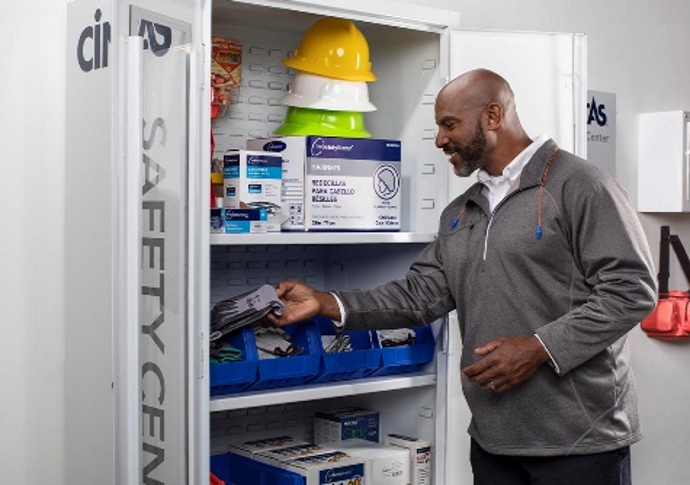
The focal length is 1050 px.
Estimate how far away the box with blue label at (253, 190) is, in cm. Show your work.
Opposite edges: (268, 151), (268, 231)
Actual size ≈ 20.5 cm
Apparent size = 231 - 151 = 80 px
Distance from the camera = focal length · actual size / apparent size = 1050 · 20.5 / 80 = 269.1 cm
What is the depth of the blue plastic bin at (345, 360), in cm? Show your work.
Opposite edges: (320, 351), (380, 351)
Actual size ≈ 16.8 cm
Apparent size = 380 - 320 = 60 px
Distance from the camera = focal length · actual size / apparent size = 1050 · 16.8 / 60 = 294.0 cm
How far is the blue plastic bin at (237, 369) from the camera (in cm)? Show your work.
Opposite edges: (234, 332), (234, 393)
Actual size ≈ 15.5 cm
Apparent size = 393 - 332 = 61 px
Distance from the camera = focal length · actual size / apparent size = 1050 · 15.5 / 61 = 266.8 cm
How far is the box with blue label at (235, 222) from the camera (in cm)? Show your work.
Opposite edges: (210, 220), (267, 220)
Actual size ≈ 14.1 cm
Apparent size = 267 - 210 = 57 px
Distance from the camera = focal length · actual size / apparent size = 1050 · 14.1 / 57 = 259.7 cm
